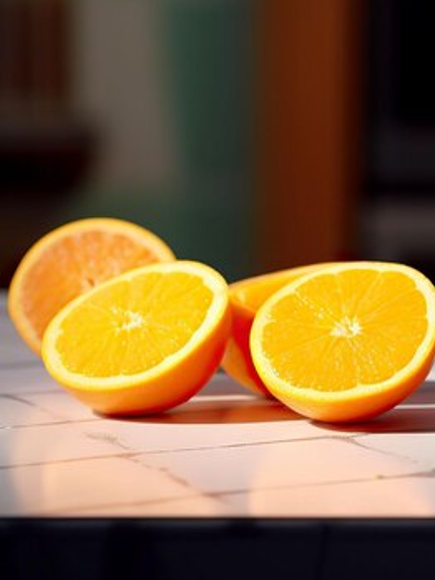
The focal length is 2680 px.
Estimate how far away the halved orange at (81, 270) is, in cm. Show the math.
Endpoints: (16, 331), (156, 234)
True size: about 6.6 cm
Size in the image = sqrt((156 - 16)^2 + (331 - 234)^2) = 170 px
Distance from the camera = focal length * true size / size in the image = 2680 * 6.6 / 170 = 104.0 cm
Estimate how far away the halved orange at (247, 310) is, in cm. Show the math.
Endpoints: (309, 264), (257, 395)
True size: about 5.0 cm
Size in the image = sqrt((309 - 257)^2 + (395 - 264)^2) = 141 px
Distance from the camera = focal length * true size / size in the image = 2680 * 5.0 / 141 = 95.0 cm
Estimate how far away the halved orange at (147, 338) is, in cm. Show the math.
Endpoints: (42, 338), (228, 338)
True size: about 6.4 cm
Size in the image = 228 - 42 = 186 px
Distance from the camera = focal length * true size / size in the image = 2680 * 6.4 / 186 = 92.2 cm
